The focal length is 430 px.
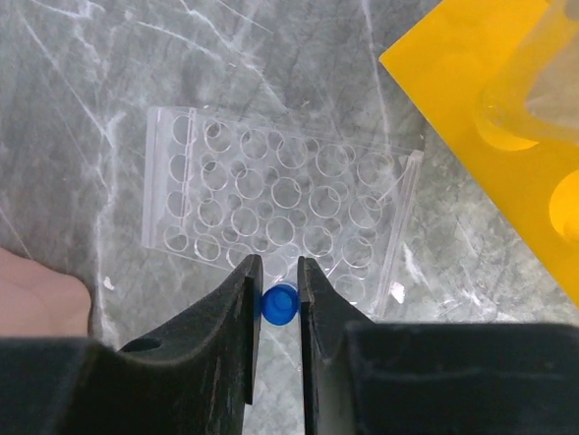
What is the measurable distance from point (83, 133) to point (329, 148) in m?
0.163

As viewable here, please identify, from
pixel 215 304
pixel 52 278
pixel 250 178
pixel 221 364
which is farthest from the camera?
pixel 52 278

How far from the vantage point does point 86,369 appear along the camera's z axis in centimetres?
3.3

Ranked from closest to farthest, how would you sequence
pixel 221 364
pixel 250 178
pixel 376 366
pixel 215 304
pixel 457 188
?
1. pixel 376 366
2. pixel 221 364
3. pixel 215 304
4. pixel 457 188
5. pixel 250 178

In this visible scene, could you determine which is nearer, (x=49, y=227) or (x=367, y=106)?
(x=367, y=106)

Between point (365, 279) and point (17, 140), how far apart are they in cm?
25.3

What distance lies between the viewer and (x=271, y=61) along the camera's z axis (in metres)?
0.220

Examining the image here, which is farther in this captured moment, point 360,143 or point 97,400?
point 360,143

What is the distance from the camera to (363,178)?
0.217m

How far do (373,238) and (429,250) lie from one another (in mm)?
29

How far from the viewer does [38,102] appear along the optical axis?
11.03 inches

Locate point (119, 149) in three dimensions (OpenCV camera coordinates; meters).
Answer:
(-0.106, -0.043, 0.266)

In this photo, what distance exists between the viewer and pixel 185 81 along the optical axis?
24.0 centimetres

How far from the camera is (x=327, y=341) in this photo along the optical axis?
0.076 metres

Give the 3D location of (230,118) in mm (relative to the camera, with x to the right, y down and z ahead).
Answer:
(-32, -54, 235)

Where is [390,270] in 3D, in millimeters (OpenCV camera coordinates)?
(53, 28, 223)

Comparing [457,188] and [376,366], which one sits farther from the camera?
[457,188]

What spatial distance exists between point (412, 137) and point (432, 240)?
0.172 feet

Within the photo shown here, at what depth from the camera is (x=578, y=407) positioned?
3.0cm

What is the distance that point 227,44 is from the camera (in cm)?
22.6

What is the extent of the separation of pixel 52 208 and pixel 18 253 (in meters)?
0.055

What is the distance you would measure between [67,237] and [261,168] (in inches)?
6.26

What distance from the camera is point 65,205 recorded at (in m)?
0.292
